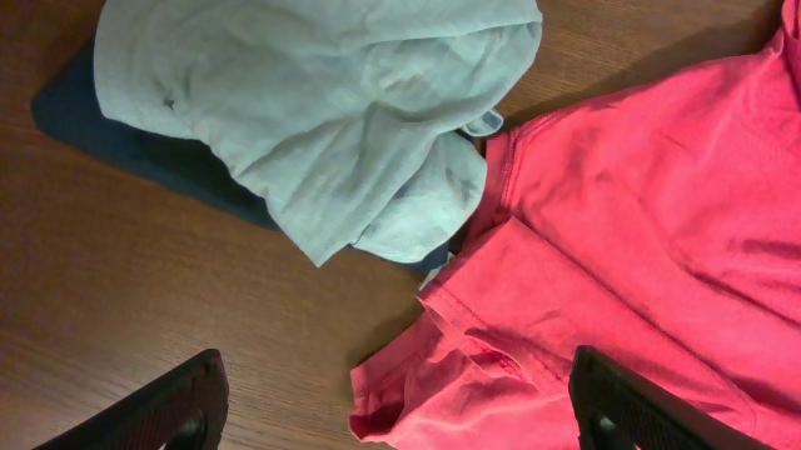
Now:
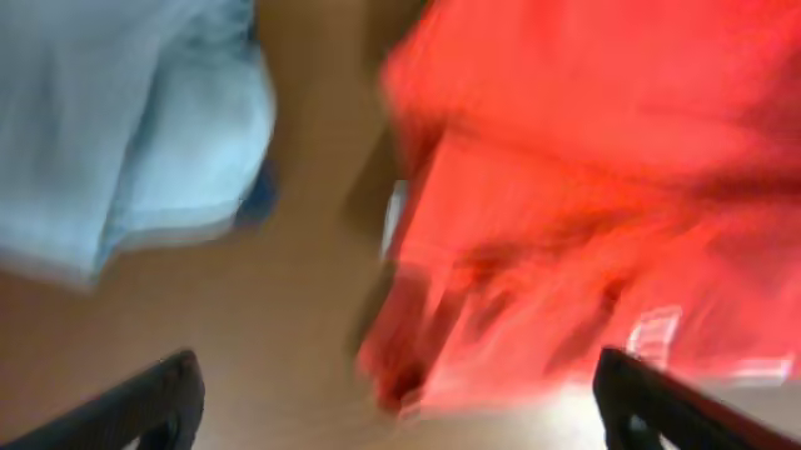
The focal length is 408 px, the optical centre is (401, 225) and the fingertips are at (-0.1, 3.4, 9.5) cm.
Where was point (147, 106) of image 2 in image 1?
[420, 168]
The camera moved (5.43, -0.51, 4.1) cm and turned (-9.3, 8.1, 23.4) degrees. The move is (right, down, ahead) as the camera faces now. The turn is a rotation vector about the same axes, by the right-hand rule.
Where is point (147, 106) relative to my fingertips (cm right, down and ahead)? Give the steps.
In image 1: (420, 168)
Lens distortion: small
Corrected for the turn = (420, 168) rotated by (9.3, -8.1, -23.4) degrees = (324, 108)
Parallax in x = 324 - 147 = 177 px
Pixels from centre = 324 - 401 = -77 px
Depth = (focal length * move right - pixels from centre * move ahead) / parallax = (408 * 5.43 - (-77) * 4.1) / 177 = (2215.44 - (-315.7)) / 177 = 2531.14 / 177 = 14.3 cm
Right of the camera ~ -9.0 cm
Down from the camera ~ -4.3 cm
From the fingertips = (right, down, depth) - fingertips = (-9.0, -4.3, 14.3) - (-0.1, 3.4, 9.5) = (-8.9, -7.7, 4.8) cm
Is that point where the fingertips would close? no
